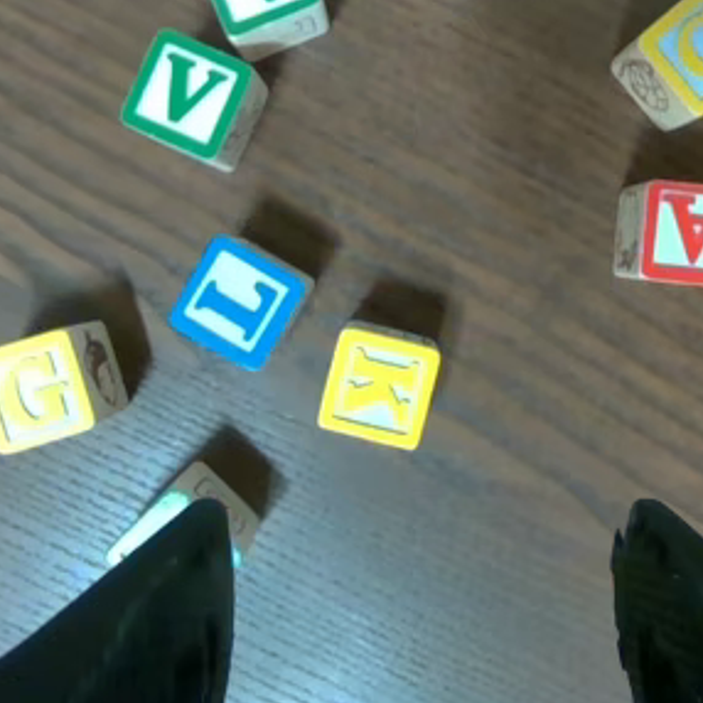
**Question:** Planning a pinch grasp on the blue cube: how wide is it?
1. 1.6 cm 2. 3.0 cm
**Answer:** 2. 3.0 cm

**Question:** I'm curious how wide the yellow block @ x=382, y=362 is.
1. 6.0 cm 2. 2.9 cm
**Answer:** 2. 2.9 cm

**Question:** How far does the blue cube lie from the point of view of this shot?
1. 36.5 cm 2. 22.9 cm
**Answer:** 2. 22.9 cm

